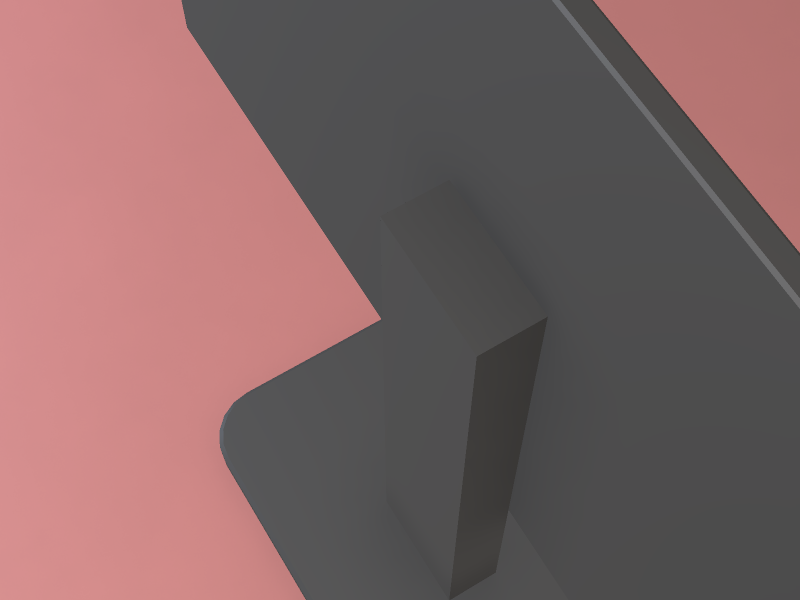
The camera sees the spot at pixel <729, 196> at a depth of 321 millimetres.
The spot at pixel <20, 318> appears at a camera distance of 761 millimetres.
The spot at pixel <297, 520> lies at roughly 704 millimetres from the camera.
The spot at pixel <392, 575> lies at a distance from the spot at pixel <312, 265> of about 170 millimetres.
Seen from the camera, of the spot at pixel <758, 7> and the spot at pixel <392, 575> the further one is the spot at pixel <758, 7>.
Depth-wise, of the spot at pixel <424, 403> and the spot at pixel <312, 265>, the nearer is the spot at pixel <424, 403>.
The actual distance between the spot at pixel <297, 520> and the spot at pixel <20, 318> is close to 179 millimetres.
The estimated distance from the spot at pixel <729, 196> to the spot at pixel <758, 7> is 558 millimetres.
